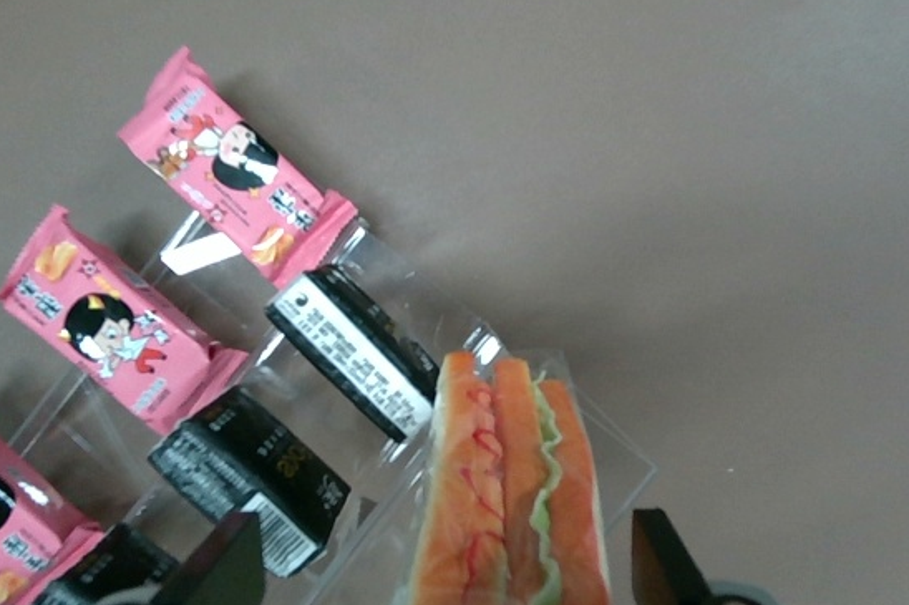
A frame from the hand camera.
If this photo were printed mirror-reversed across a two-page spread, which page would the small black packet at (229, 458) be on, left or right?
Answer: right
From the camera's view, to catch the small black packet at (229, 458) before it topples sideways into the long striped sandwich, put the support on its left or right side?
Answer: right
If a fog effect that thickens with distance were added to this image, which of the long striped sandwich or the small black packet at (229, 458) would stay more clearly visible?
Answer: the long striped sandwich
